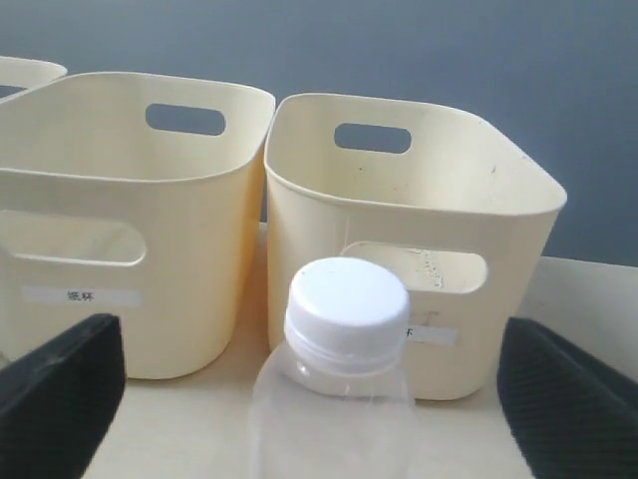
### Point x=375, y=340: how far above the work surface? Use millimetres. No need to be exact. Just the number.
149

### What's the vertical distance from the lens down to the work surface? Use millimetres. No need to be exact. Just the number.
243

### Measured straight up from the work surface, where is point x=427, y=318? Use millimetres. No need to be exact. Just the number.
72

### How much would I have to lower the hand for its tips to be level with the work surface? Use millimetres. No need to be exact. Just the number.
160

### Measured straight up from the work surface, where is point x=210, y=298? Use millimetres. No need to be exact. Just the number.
60

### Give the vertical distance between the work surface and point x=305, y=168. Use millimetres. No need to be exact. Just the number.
73

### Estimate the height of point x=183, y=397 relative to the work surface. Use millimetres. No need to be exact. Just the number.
0

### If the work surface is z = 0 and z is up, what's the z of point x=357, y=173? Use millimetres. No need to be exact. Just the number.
65

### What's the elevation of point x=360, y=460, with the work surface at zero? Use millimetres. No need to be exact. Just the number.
107

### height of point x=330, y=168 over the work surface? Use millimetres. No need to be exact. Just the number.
69

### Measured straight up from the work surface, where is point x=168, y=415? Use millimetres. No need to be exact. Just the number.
0

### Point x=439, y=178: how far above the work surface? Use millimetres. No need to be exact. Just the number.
77

